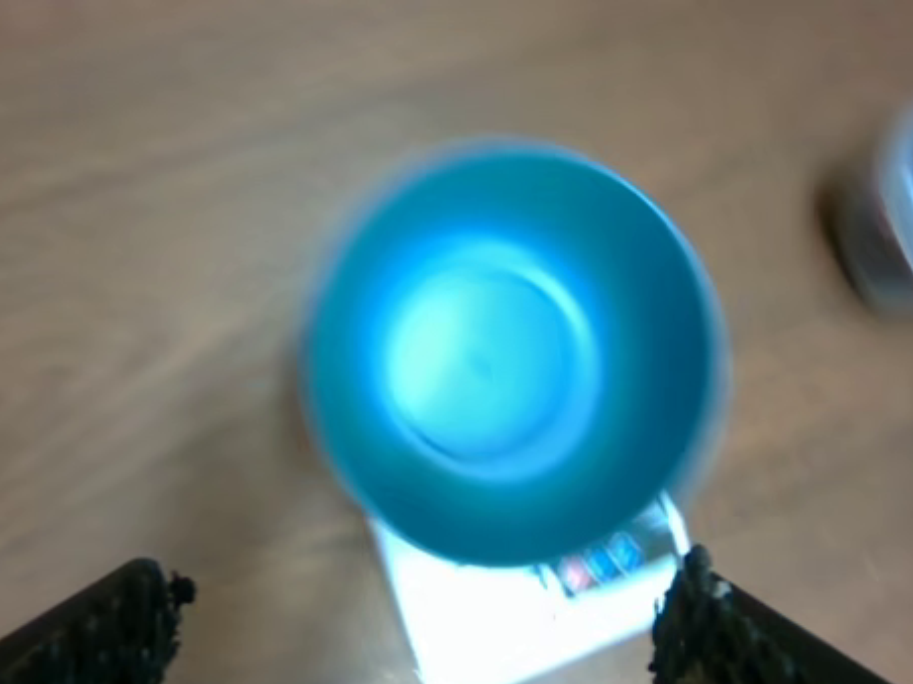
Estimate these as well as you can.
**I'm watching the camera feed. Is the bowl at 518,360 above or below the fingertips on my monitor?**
The bowl at 518,360 appears above the fingertips in the frame.

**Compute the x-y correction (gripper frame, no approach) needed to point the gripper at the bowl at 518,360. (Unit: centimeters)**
Shift 4.4 cm right and 6.7 cm down.

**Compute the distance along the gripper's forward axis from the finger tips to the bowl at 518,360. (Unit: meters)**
0.219 m more.

